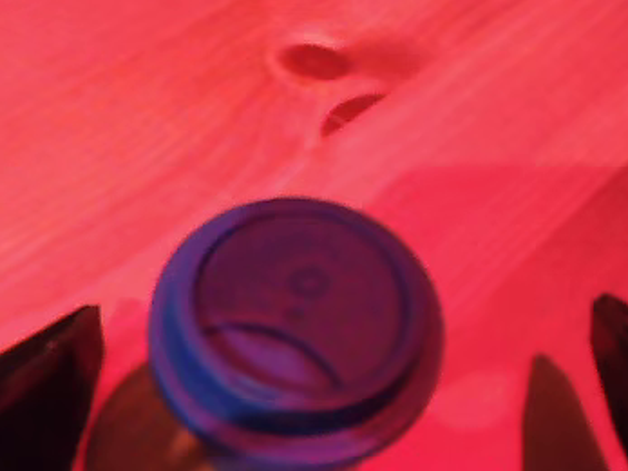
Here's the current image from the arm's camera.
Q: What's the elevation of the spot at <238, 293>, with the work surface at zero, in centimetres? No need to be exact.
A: 4
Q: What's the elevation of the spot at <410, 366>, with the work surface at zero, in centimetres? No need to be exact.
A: 4
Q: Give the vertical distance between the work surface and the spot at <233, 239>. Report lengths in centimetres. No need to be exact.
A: 4
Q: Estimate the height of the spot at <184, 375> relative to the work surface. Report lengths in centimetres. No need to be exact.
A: 4
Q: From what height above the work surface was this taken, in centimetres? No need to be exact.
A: 13
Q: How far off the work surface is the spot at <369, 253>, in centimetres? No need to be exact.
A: 4
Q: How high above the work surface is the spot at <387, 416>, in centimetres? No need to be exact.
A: 4
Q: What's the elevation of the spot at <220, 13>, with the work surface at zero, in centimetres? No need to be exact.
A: 0
